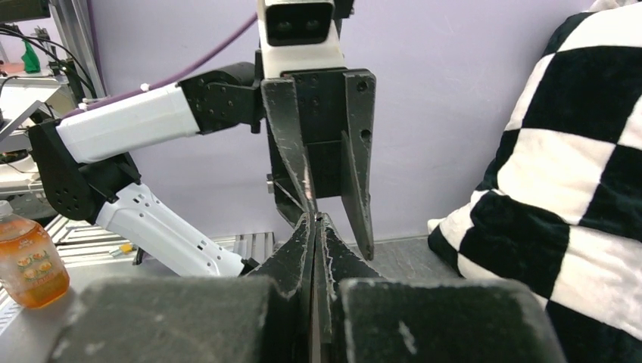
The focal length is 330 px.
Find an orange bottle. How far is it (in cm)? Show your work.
Position in the image: (34, 276)
Opposite edges: (34, 221), (34, 308)
Apparent size = 308 - 221 = 87 px
Real size: about 16.1 cm
Depth = focal length * real size / apparent size = 330 * 16.1 / 87 = 61.1 cm
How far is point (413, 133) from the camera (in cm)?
74.3
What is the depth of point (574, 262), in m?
0.476
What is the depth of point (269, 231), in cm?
80.9
